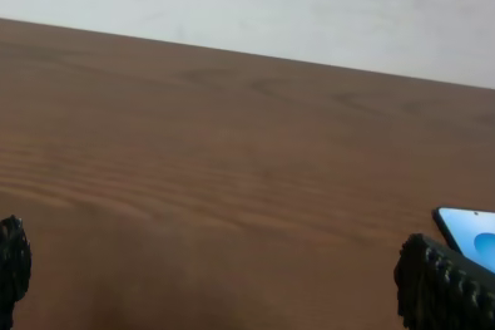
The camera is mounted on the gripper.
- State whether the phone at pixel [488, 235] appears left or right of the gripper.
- Hmm, right.
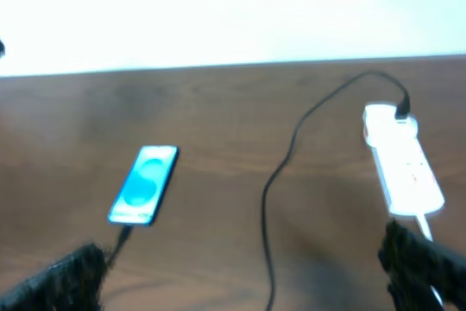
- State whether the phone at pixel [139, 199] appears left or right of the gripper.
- Hmm, left.
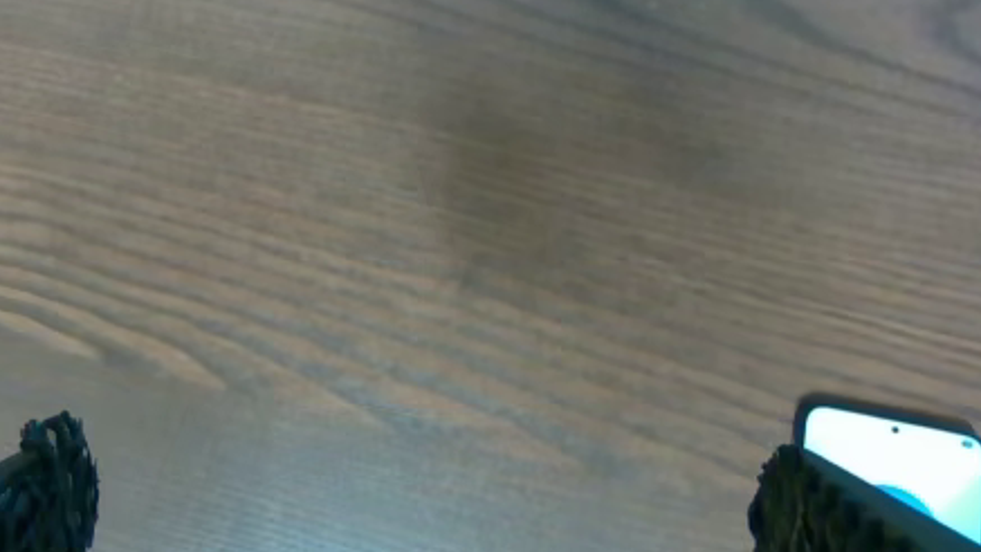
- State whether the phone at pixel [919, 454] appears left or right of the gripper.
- Hmm, right.
